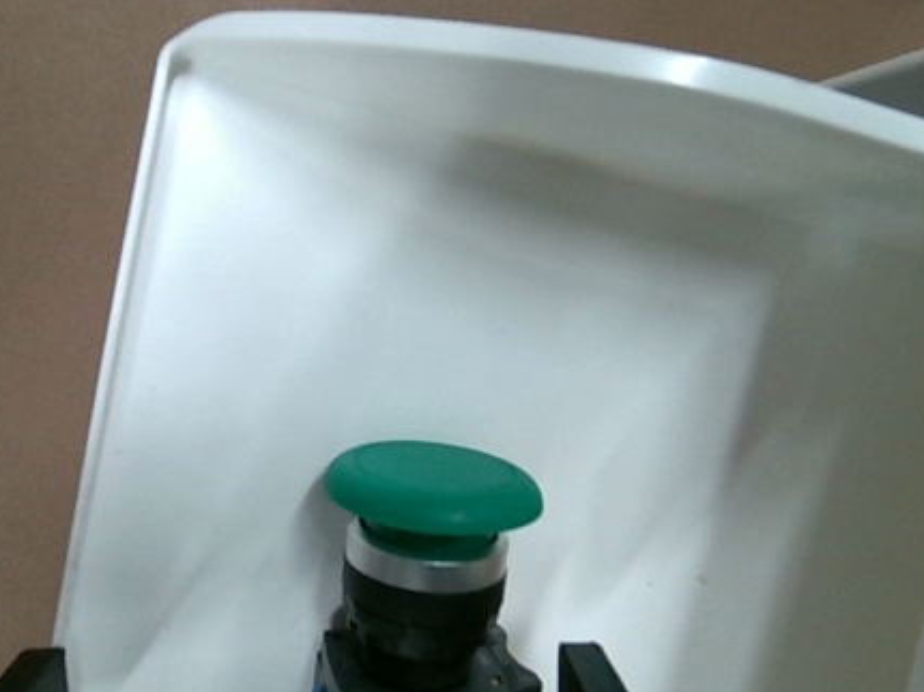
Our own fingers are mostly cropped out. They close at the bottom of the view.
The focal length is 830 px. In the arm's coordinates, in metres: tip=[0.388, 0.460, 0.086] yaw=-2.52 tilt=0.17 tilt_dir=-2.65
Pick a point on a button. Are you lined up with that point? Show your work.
Button: at (426, 639)
Where the gripper would land: (313, 660)
Offset right in the picture ≈ 0.017 m
Offset up in the picture ≈ 0.015 m
Picture right, in the arm's axes = (cos(yaw), sin(yaw)) = (cos(-2.52), sin(-2.52)) = (-0.813, -0.582)
Picture up, in the arm's axes = (-sin(yaw), cos(yaw)) = (0.582, -0.813)
Move = offset right * picture right + offset up * picture up = 0.017 * (-0.813, -0.582) + 0.015 * (0.582, -0.813) = (-0.005, -0.022) m
New position = tip + move = (0.388, 0.460) + (-0.005, -0.022) = (0.383, 0.438) m
Length of the move = sqrt((-0.005)^2 + (-0.022)^2) = 0.023 m
Lined up (within 0.02 m)? 0.023 >= 0.02, so no
